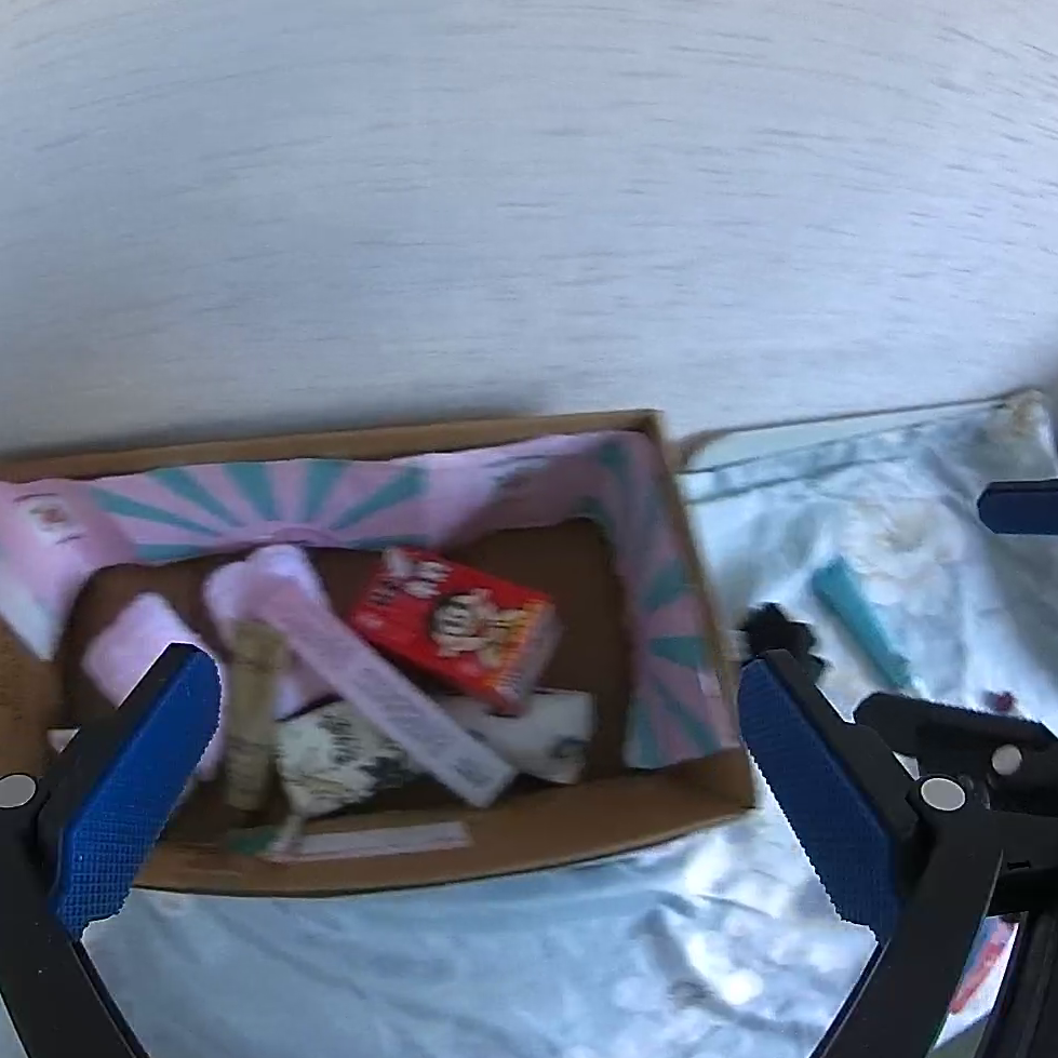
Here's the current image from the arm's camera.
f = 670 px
Prompt: How much does the red carton measure along its longest side (cm)?
Response: roughly 9.4cm

Prompt: In the real world, how wide is the red carton (cm)?
Response: roughly 5.5cm

Prompt: Give an estimate of the distance between the teal tube at 865,619 and the cardboard box at 697,798. (in cm)
Response: roughly 18.7cm

Prompt: Estimate the real-world distance between the long pink package at 373,690 and the tan tube at 251,711. (in cm)
Response: roughly 6.4cm

Prompt: What distance is the cardboard box from the camera at (cm)?
Response: roughly 25.7cm

Prompt: What depth does the camera see the floral cloth at (cm)?
Response: roughly 26.5cm

